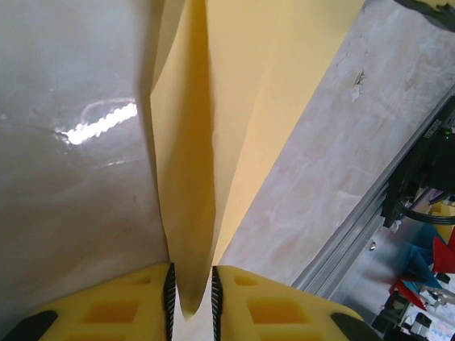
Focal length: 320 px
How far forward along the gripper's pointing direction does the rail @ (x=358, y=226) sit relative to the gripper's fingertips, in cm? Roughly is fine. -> 14
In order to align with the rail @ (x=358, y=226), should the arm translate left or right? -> right
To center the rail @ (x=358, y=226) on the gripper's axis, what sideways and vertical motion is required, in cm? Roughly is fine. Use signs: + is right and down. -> (13, 9)
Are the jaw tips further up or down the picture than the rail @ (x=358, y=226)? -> down
